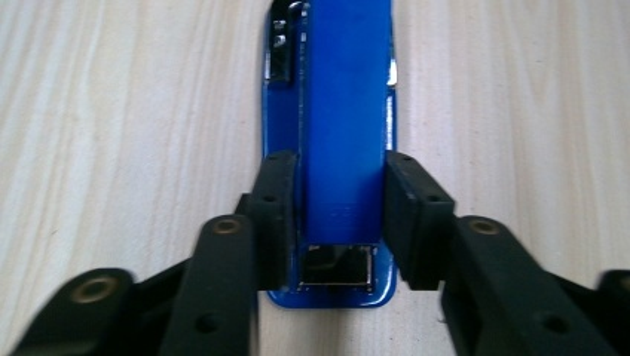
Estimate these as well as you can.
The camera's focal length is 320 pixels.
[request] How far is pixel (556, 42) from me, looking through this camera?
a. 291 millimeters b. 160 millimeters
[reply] b
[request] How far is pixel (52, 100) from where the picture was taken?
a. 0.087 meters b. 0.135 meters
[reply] b
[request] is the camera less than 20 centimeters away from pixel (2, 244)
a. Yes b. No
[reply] a
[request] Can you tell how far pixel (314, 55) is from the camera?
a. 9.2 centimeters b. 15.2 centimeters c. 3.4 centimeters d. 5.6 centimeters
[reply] a
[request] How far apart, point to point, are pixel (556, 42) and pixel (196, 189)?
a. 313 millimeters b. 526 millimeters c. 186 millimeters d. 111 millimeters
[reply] c
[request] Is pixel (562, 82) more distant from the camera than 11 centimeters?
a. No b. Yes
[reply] b
